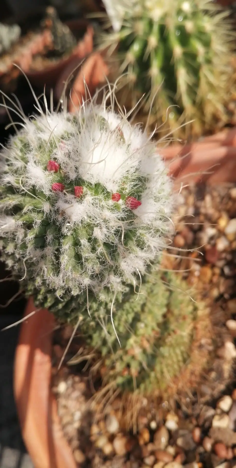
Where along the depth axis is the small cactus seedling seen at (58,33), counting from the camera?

About 0.338 m from the camera.

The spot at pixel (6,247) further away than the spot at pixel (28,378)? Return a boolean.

False

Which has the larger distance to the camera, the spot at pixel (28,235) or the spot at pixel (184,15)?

The more distant is the spot at pixel (184,15).

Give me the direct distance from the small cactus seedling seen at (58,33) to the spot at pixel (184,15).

0.145 m

